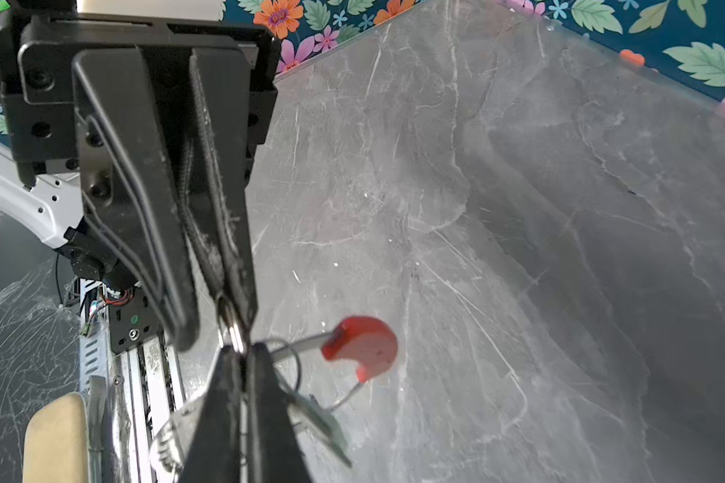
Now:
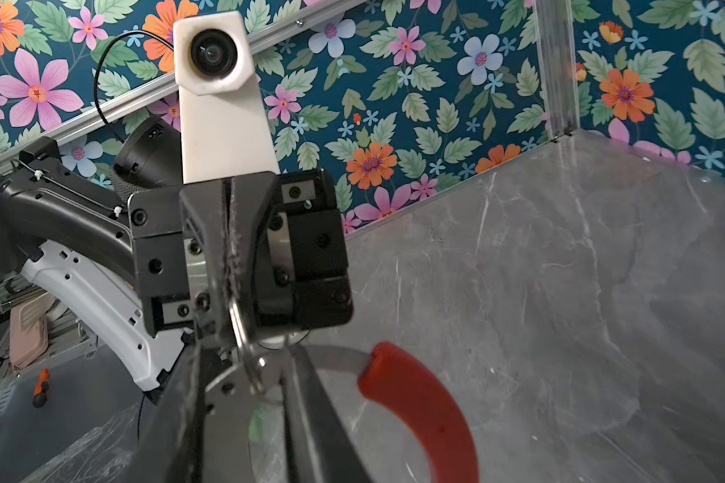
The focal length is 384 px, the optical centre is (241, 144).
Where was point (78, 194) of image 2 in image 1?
moved
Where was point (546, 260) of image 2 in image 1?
[419, 102]
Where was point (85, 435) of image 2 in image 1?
[4, 289]
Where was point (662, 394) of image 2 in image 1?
[482, 200]
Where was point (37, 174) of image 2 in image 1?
moved
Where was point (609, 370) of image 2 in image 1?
[450, 186]
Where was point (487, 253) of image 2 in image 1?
[373, 99]
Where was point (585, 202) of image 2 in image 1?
[458, 50]
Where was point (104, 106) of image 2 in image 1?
out of view
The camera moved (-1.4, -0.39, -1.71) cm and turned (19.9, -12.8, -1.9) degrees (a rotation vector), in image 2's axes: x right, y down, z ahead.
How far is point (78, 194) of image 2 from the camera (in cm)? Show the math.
Same point in image 1: it moved, so can't triangulate
Depth ~ 35.5 cm
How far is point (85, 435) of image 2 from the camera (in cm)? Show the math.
Same point in image 1: (4, 289)
Lens distortion: small, but non-square pixels can throw off triangulation
Depth ~ 58.5 cm
